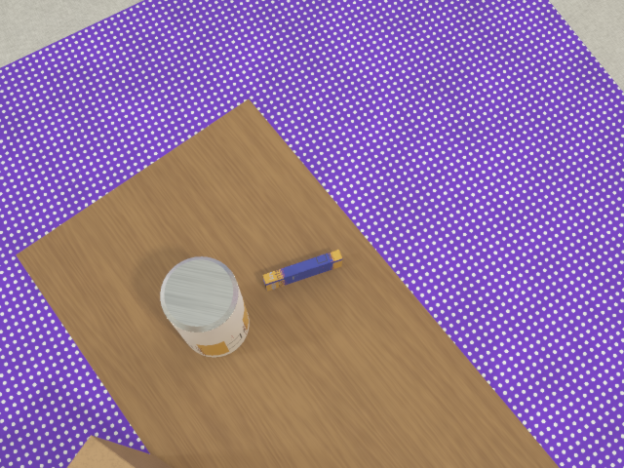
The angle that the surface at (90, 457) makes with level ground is 0°.
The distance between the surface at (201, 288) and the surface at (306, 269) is 13.6 cm.
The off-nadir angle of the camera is 19°.
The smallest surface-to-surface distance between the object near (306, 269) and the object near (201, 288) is 2.7 cm.
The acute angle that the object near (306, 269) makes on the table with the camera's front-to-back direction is 71°.
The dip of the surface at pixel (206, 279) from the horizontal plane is 0°.
